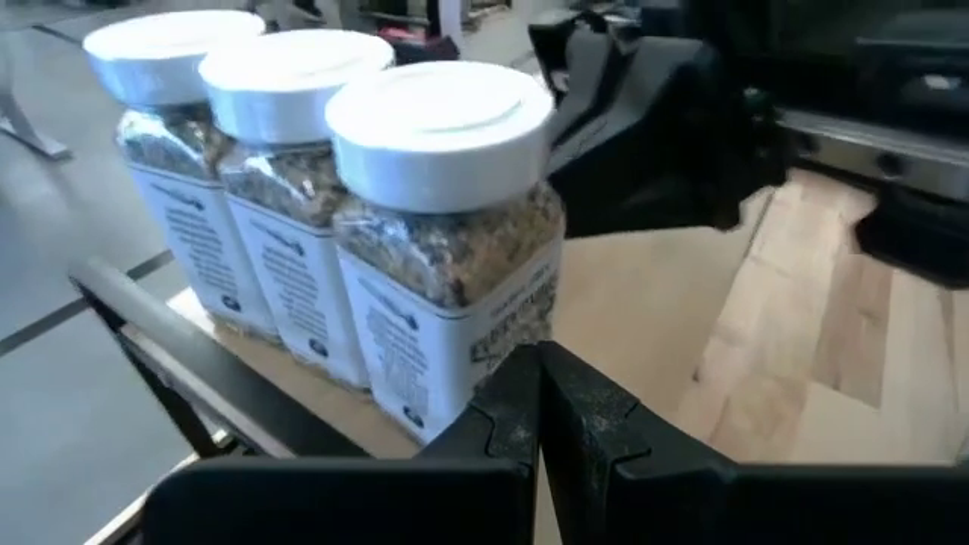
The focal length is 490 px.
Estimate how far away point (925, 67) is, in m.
0.09
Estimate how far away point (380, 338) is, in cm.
12.7
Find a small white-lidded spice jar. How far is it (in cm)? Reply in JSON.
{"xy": [448, 224], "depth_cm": 9.8}
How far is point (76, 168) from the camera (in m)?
2.20
